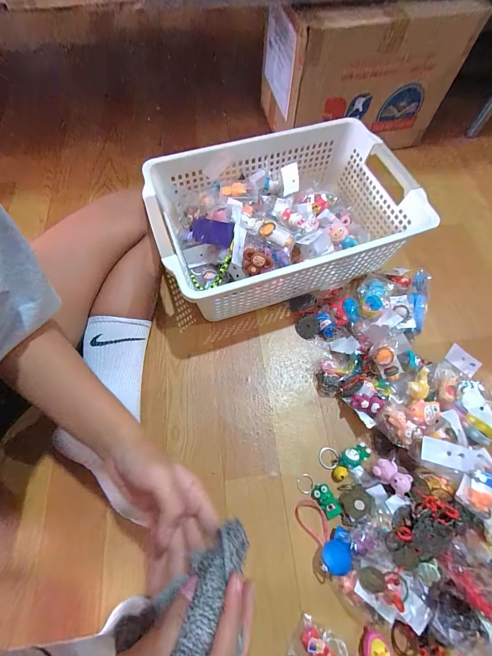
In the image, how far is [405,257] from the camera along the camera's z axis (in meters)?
0.616

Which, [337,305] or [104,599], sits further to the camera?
[337,305]

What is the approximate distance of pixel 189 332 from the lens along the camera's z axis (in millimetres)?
517

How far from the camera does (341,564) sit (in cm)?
35.8

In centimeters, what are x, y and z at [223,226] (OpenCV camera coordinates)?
(-3.7, -16.8, 47.6)

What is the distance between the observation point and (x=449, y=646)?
0.321 metres

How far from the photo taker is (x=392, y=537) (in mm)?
363

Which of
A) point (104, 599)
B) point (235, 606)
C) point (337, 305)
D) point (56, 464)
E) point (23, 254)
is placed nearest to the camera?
point (235, 606)

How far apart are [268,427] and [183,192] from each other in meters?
0.453

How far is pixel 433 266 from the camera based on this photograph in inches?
23.12

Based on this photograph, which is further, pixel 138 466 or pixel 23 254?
pixel 23 254

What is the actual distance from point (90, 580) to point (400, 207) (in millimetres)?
726

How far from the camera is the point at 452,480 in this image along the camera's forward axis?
368 millimetres

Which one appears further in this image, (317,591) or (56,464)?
(56,464)

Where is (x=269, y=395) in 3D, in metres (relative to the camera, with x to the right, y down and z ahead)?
(0.038, 0.110, 0.469)

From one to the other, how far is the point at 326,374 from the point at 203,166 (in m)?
0.426

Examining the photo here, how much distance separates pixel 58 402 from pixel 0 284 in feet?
0.392

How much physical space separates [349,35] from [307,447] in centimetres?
71.1

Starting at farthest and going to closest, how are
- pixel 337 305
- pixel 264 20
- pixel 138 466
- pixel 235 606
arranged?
pixel 264 20 → pixel 337 305 → pixel 138 466 → pixel 235 606

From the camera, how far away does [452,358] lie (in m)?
0.456

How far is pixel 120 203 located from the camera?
17.12 inches

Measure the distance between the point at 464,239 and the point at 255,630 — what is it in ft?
2.334

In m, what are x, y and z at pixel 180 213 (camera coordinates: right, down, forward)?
(-0.125, -0.220, 0.550)
